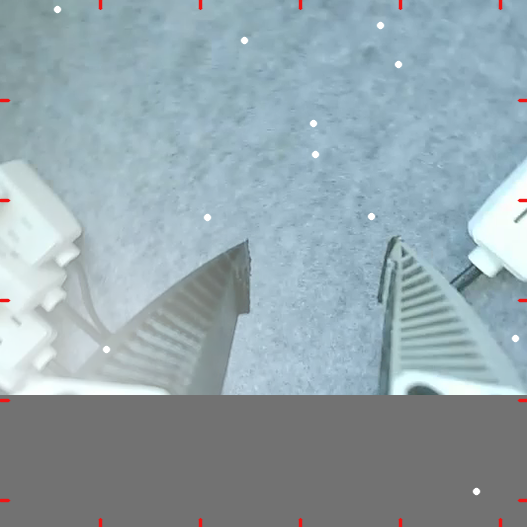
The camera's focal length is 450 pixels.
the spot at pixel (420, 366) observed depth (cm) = 8.3
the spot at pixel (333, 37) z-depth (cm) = 17.5
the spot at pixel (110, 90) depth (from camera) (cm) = 20.7
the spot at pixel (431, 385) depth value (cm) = 7.5
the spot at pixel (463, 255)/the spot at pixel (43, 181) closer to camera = spot at pixel (463, 255)
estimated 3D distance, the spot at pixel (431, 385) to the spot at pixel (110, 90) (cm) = 18.3
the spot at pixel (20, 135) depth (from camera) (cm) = 22.7
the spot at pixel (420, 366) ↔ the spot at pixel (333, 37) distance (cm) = 13.2
